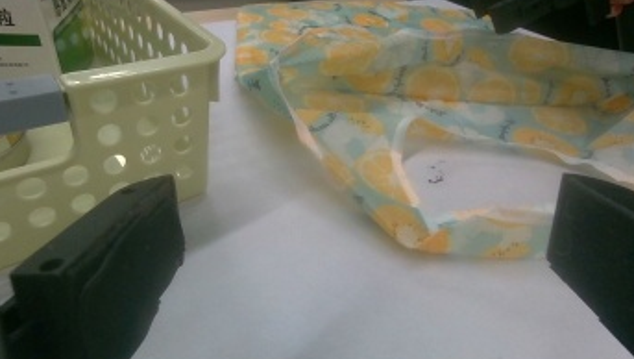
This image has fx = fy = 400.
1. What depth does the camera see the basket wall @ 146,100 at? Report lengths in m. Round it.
0.16 m
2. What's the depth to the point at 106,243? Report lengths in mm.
65 mm
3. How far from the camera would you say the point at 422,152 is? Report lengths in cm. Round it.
28 cm
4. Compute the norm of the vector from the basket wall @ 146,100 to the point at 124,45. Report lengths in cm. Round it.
13 cm
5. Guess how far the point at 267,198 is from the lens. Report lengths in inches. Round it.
9 in
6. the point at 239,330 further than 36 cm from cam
no
